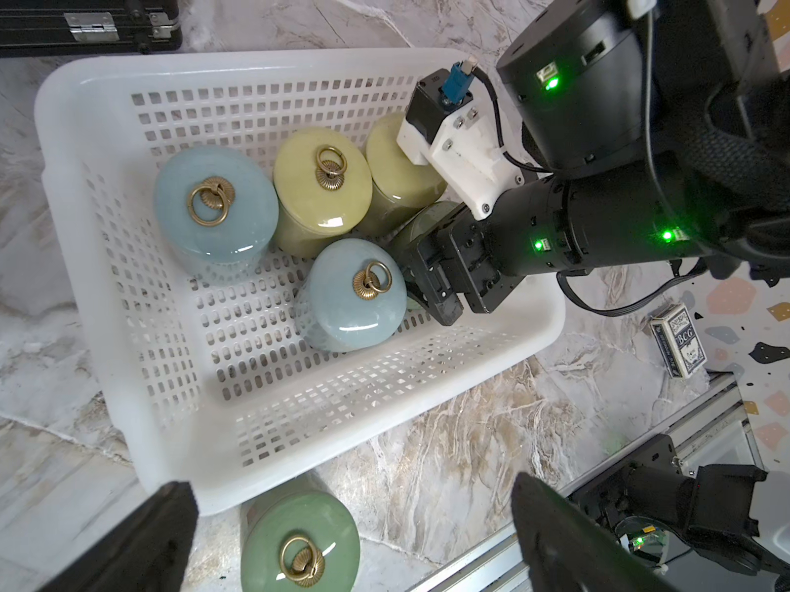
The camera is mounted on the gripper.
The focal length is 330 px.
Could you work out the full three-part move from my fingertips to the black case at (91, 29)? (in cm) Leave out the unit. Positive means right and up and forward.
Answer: [-21.5, 15.5, 27.5]
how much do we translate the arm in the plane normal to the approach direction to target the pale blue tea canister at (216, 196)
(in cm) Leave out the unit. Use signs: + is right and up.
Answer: [-8.8, 5.1]
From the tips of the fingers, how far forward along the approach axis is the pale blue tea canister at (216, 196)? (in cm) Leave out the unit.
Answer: 15.7
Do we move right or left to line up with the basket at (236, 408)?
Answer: left
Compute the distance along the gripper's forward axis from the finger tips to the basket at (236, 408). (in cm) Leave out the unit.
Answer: 16.0
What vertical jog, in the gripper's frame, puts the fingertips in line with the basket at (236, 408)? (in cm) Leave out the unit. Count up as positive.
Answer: -11.8
